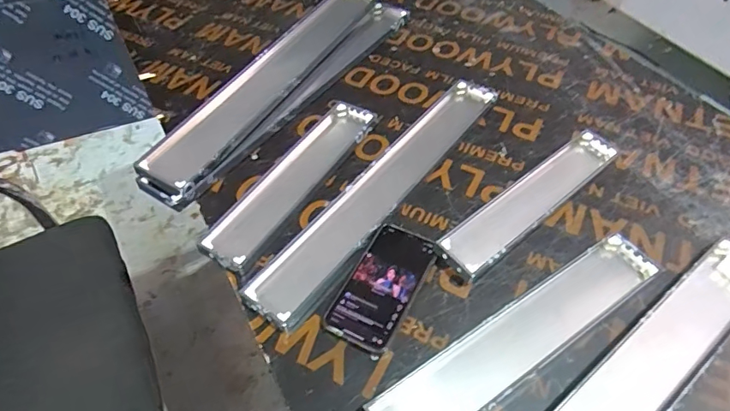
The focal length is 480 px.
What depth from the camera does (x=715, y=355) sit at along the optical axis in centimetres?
49.2

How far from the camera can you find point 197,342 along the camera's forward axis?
1.261 m

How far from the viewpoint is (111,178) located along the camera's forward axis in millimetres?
1667

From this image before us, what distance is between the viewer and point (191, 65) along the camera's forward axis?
0.844 metres

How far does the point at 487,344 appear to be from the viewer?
0.513 metres

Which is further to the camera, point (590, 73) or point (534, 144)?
point (590, 73)

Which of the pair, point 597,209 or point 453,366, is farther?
point 597,209

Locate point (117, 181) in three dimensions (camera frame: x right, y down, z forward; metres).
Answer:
(-0.845, -0.081, 1.653)

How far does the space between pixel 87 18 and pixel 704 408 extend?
188.7 cm

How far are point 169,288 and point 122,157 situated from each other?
24.07 inches

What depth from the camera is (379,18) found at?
94.5 centimetres

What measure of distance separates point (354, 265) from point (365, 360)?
0.111m

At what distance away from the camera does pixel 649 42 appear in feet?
7.062

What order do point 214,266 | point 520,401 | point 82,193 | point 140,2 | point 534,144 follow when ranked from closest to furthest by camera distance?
point 520,401 < point 534,144 < point 140,2 < point 214,266 < point 82,193

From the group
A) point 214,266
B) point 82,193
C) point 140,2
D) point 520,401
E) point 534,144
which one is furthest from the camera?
point 82,193

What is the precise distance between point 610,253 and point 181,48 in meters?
0.773

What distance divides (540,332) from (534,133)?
0.334 meters

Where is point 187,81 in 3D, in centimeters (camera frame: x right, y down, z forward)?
(-29.9, -20.8, 81.4)

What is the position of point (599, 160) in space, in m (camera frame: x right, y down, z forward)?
(0.330, -0.063, 0.682)

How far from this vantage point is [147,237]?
4.884 feet

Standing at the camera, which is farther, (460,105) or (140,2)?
(140,2)

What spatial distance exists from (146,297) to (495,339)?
1.133 meters

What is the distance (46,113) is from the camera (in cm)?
168.5
